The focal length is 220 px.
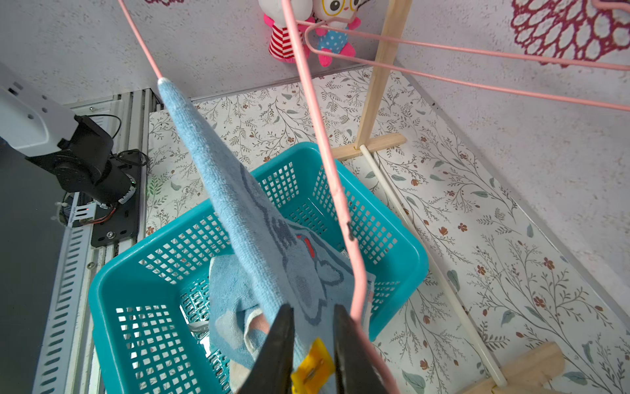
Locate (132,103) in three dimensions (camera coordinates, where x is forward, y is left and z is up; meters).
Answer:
(0.580, 0.476, 0.220)

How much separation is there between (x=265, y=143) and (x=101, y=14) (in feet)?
1.377

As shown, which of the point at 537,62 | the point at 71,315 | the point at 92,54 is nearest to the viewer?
the point at 71,315

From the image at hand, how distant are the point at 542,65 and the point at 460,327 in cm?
45.9

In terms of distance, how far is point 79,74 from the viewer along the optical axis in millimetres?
528

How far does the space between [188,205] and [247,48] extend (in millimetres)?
436

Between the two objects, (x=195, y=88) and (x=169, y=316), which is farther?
(x=195, y=88)

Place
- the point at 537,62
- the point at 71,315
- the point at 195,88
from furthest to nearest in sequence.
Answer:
the point at 195,88
the point at 537,62
the point at 71,315

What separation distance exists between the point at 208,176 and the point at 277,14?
527mm

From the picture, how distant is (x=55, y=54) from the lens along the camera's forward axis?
0.489m

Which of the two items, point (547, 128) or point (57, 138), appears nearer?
point (57, 138)

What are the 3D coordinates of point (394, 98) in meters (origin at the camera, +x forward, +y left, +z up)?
(0.607, -0.226, 0.242)

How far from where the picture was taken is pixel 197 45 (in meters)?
0.563

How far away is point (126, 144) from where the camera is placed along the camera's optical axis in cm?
50.6

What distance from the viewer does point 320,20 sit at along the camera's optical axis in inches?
21.66

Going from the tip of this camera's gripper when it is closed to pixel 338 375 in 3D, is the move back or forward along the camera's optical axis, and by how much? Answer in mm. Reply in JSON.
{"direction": "back", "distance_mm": 28}

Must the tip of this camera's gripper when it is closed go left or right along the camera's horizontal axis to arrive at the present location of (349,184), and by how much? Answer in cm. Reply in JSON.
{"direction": "right", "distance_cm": 5.8}

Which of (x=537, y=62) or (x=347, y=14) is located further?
(x=347, y=14)

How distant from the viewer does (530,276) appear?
1.247ft

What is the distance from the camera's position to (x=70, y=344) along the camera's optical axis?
1.036ft

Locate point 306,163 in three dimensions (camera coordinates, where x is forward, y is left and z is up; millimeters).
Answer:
(399, 11, 50)

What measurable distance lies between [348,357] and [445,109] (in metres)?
0.703

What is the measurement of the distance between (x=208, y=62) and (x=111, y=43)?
0.205 meters

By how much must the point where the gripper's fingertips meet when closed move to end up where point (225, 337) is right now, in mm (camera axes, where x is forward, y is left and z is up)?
(162, 102, -106)

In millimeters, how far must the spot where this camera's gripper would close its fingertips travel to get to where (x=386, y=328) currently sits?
303

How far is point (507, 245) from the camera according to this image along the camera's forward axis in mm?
406

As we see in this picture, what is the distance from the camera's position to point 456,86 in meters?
0.563
